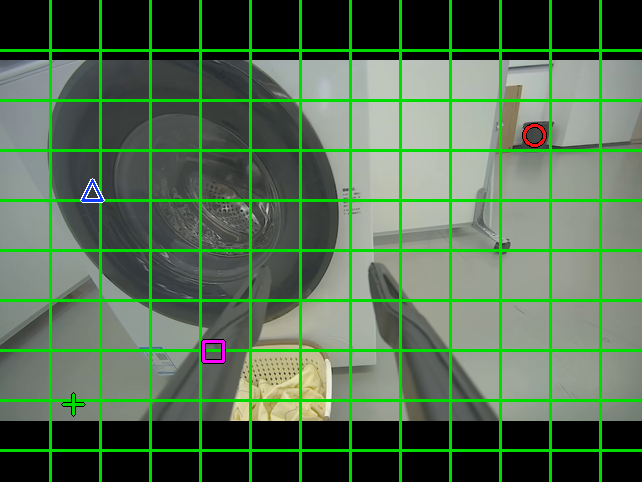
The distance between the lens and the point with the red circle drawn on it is 2731 millimeters.
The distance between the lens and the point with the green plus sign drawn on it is 607 millimeters.
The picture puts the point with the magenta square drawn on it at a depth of 70 millimeters.
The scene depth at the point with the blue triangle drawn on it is 396 millimeters.
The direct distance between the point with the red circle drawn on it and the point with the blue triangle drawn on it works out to 3804 millimeters.
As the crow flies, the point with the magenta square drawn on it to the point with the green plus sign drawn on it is 909 millimeters.
